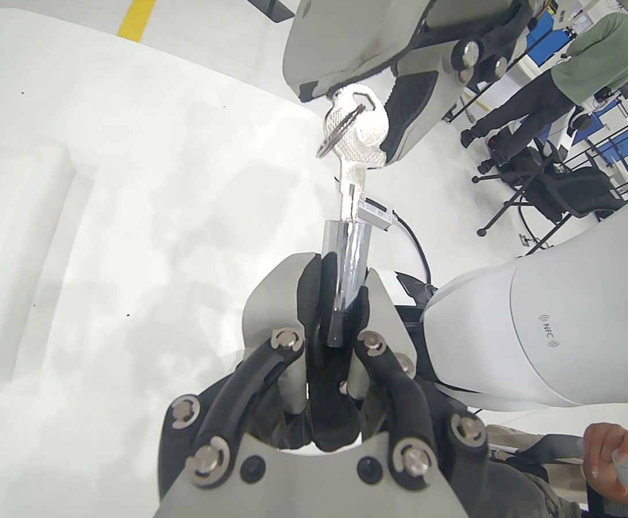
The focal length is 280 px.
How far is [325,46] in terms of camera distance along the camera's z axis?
8.4 centimetres

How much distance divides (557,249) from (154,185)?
54.9 cm

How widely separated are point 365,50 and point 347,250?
61 mm

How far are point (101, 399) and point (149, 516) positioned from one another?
0.12 metres

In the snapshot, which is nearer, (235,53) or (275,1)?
(235,53)

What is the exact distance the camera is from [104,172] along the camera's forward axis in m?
0.35

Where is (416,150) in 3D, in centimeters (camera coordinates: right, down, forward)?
(77.7, -82.0, 211.0)

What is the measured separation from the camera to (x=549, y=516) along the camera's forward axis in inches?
18.24

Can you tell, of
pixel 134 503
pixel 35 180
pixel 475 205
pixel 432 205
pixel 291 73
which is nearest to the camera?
pixel 291 73

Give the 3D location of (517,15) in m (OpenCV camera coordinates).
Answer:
(0.076, -0.091, 0.098)

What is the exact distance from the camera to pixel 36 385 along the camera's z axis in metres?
0.24

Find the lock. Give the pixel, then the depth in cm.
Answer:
[347,250], 10.6 cm

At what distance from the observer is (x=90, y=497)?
0.22 meters

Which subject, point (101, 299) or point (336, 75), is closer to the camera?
point (336, 75)

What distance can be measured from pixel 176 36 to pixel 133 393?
180.4cm

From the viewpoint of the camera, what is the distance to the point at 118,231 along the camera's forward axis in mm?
330

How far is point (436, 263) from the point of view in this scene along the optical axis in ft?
5.50

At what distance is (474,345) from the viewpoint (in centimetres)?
40.2
